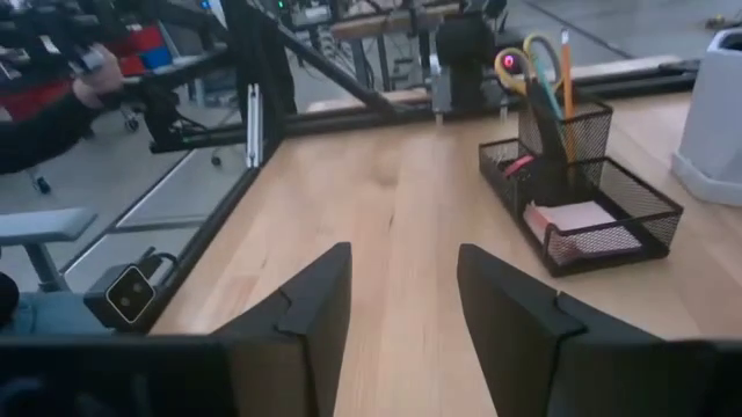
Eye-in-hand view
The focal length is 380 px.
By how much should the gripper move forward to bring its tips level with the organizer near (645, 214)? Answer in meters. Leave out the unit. 0.21
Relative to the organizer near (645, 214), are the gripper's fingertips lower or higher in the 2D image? lower
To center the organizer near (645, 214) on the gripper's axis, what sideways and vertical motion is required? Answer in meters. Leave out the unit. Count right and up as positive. 0.23, -0.07
